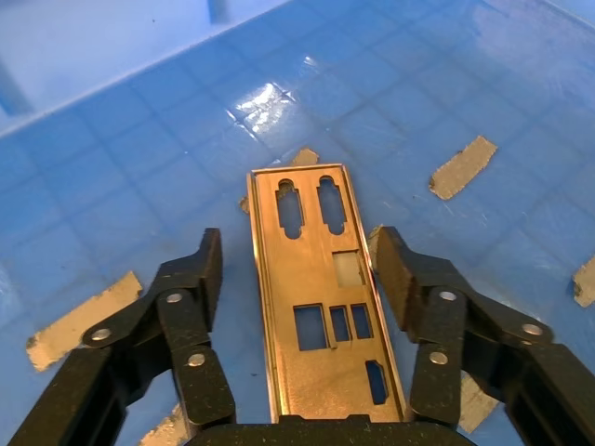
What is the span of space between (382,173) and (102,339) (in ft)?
0.467

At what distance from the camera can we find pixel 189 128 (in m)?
0.208

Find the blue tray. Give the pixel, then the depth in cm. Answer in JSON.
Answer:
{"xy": [64, 56], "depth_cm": 20.7}

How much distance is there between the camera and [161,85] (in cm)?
22.4

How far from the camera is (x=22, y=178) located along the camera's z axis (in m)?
0.192

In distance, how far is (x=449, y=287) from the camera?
0.120 metres

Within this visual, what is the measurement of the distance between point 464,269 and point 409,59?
0.130m

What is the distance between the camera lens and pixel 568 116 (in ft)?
0.715

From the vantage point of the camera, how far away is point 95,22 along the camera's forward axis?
0.684 ft

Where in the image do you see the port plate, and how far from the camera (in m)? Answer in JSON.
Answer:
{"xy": [327, 308], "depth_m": 0.162}

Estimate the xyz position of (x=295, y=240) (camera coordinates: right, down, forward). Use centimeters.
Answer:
(-0.1, 0.8, 17.6)

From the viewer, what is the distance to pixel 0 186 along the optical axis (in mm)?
190

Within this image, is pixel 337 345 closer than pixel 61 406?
No

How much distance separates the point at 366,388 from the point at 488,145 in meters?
0.134

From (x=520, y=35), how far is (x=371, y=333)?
0.206 metres

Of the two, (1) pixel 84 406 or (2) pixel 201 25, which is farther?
(2) pixel 201 25

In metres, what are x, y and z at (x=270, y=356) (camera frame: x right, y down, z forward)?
(-0.011, 0.050, 0.152)

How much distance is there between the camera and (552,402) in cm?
8.6
